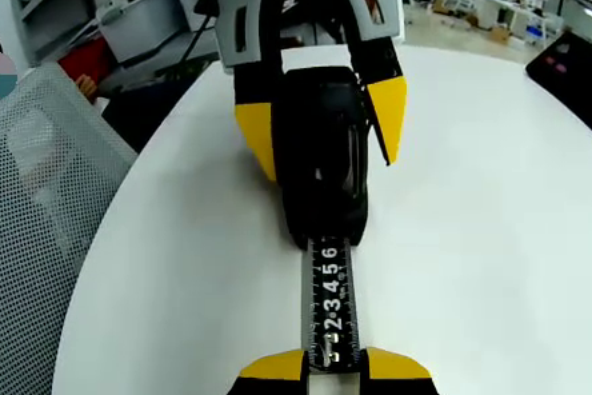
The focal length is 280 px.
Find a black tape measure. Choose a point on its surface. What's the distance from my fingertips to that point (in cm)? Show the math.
Where the fingertips would meet: pixel (343, 340), depth ≈ 12.5 cm
Black tape measure: pixel (334, 336), depth ≈ 11.8 cm
Forward = object depth - fingertip depth = 11.8 - 12.5 = -0.7 cm
Right of the fingertips ≈ -0.5 cm
Down from the fingertips ≈ -0.5 cm
Total distance = sqrt(forward^2 + right^2 + down^2) = sqrt((-0.7)^2 + (-0.5)^2 + (-0.5)^2) = 1.0 cm
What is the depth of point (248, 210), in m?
0.189
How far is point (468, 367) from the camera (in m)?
0.115
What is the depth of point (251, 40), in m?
0.123
